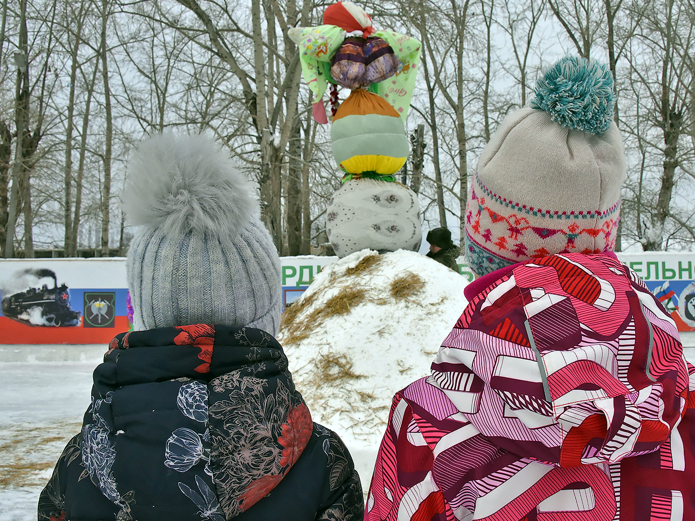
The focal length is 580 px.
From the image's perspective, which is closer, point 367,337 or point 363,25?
point 367,337

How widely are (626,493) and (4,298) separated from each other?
37.4ft

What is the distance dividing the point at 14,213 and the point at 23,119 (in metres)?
2.17

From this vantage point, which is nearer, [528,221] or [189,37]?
[528,221]

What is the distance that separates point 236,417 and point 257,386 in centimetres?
7

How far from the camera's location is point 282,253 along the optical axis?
13857 mm

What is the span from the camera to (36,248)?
24.5 metres

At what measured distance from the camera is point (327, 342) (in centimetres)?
492

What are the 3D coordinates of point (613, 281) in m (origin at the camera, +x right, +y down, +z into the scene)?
(0.43, 0.03, 0.91)

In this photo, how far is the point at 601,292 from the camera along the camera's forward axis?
0.89 m

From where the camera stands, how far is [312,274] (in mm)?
9993

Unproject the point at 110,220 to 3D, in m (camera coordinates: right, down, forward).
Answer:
(-9.18, -1.56, 23.35)

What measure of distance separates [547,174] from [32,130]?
56.8 ft

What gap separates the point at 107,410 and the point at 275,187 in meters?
10.5

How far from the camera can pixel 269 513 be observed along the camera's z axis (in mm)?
1060

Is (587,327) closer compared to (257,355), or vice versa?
(587,327)

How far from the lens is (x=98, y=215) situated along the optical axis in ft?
76.3

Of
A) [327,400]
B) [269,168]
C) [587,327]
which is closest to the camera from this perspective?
[587,327]

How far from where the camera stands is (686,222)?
19925mm

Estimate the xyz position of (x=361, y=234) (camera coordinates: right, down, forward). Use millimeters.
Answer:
(153, -270, 6109)

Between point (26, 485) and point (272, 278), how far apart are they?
3.57m

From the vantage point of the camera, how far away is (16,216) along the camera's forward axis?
13907 mm

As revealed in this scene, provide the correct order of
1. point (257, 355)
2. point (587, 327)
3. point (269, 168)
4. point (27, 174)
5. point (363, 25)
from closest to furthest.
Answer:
point (587, 327), point (257, 355), point (363, 25), point (269, 168), point (27, 174)
